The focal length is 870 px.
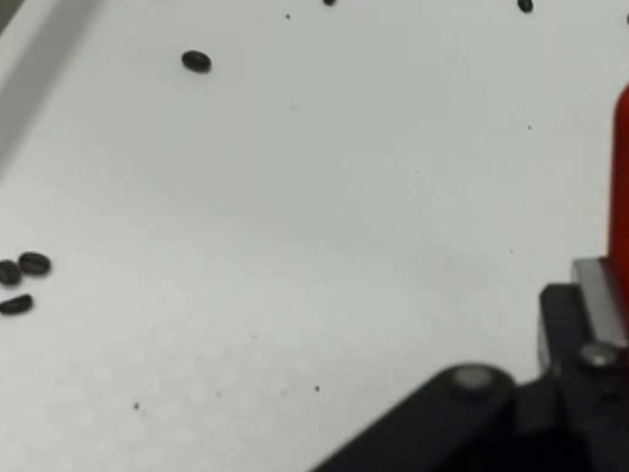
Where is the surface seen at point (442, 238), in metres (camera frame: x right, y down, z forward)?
(0.053, 0.001, 0.358)

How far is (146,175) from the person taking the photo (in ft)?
1.21

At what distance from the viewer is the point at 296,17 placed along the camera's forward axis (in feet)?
1.40

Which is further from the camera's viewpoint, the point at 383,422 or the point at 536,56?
the point at 536,56

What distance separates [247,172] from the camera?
372 millimetres

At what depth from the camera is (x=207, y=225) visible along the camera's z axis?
14.04 inches

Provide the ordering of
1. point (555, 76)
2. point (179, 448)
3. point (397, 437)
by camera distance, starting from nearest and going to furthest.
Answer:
point (397, 437)
point (179, 448)
point (555, 76)

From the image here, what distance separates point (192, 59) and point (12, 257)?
0.12 m

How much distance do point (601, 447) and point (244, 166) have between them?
0.29m

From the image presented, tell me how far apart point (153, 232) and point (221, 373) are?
0.217ft

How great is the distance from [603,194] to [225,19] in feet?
0.64

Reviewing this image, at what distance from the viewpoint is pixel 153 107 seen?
1.277ft

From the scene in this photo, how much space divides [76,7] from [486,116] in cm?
18.4

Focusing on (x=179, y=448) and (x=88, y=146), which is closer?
(x=179, y=448)

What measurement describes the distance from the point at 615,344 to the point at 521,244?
0.23 m

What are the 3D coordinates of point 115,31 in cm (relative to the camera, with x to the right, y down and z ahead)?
(-8.7, -9.2, 41.2)

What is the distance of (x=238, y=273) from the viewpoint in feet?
1.13

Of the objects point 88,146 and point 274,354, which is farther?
point 88,146

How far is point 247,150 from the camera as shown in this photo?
1.243 feet

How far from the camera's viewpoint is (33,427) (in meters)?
0.31

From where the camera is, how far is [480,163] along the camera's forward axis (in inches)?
15.05

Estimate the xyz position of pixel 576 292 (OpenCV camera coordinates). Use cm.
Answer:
(4.8, 1.1, 15.6)

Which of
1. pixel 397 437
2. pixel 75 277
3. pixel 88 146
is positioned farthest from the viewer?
pixel 88 146
